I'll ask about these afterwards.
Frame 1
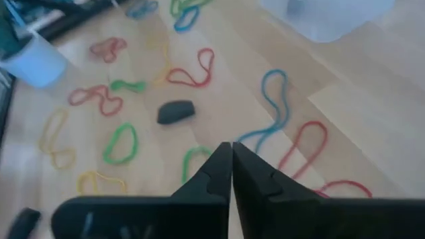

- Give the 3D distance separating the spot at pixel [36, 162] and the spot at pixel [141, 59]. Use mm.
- I get 243 millimeters.
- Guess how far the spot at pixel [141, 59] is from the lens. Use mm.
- It's 405 millimeters away.
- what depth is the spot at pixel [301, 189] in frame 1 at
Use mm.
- About 63 millimeters from the camera.
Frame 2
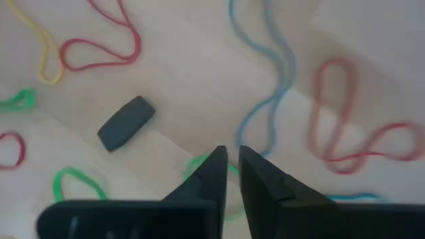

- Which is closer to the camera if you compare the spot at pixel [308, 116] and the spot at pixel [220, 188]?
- Should be the spot at pixel [220, 188].
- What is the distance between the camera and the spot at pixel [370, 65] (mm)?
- 169 millimeters, roughly.
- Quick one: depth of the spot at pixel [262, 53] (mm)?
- Depth: 177 millimeters.
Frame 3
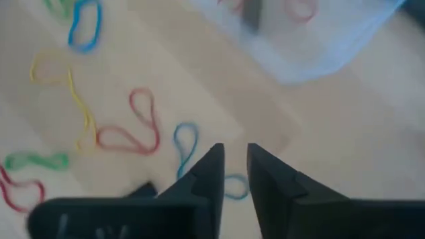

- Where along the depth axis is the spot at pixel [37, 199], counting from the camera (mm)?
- 257 millimeters, roughly.
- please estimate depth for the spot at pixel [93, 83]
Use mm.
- It's about 268 millimeters away.
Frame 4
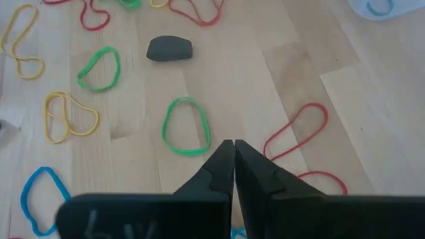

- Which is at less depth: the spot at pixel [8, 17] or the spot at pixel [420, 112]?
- The spot at pixel [420, 112] sits closer.
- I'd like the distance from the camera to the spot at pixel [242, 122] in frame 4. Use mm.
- Around 225 millimeters.
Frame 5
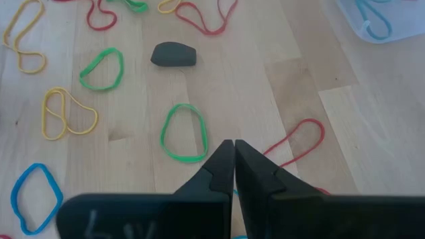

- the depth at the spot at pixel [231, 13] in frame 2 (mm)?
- 177 millimeters.
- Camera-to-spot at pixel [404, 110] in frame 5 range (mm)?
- Roughly 225 millimeters.
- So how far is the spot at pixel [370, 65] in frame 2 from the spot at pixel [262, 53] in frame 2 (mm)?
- approx 83 millimeters
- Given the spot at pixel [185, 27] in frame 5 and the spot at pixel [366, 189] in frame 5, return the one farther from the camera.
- The more distant is the spot at pixel [185, 27] in frame 5.
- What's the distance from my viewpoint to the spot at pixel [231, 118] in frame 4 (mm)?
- Around 228 millimeters.
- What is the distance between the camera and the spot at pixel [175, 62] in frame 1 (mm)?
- It's about 371 millimeters away.
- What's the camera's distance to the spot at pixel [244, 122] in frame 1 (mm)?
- It's roughly 270 millimeters from the lens.
